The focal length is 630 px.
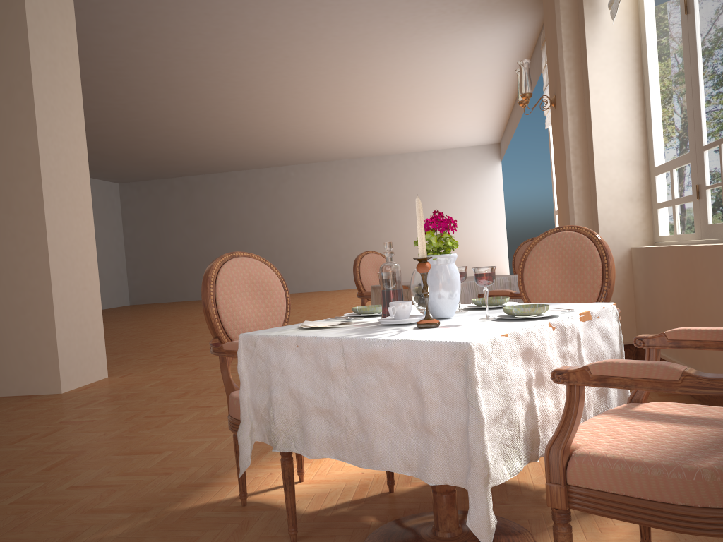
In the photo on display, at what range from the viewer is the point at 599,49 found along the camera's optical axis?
4258mm

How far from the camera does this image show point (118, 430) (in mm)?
3583

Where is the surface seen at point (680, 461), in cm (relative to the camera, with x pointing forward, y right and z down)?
(118, 60, 34)

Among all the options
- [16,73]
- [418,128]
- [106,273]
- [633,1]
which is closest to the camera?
[633,1]

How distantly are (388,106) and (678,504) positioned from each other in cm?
1252

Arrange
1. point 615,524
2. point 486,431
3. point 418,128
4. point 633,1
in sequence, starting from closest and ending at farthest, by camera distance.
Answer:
1. point 486,431
2. point 615,524
3. point 633,1
4. point 418,128

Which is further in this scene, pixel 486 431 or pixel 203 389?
pixel 203 389

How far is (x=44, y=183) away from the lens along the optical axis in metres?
4.92

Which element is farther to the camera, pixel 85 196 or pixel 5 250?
pixel 85 196

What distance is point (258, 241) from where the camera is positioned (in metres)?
19.8

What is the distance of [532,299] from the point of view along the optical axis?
99.1 inches

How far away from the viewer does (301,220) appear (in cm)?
1959

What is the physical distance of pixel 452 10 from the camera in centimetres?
812

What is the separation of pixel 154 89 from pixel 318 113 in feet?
12.0

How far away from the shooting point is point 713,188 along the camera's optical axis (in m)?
3.23

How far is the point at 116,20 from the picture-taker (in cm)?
761

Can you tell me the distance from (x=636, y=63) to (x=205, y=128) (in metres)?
10.9

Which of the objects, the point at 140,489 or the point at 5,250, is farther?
the point at 5,250

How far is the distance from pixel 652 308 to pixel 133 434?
10.4 ft

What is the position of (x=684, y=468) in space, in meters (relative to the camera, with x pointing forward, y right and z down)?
(1.15, 0.60, 0.35)

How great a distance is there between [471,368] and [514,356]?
17 centimetres

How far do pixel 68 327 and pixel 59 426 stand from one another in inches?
58.3

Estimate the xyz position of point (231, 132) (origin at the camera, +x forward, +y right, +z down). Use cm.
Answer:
(1424, -295, -333)
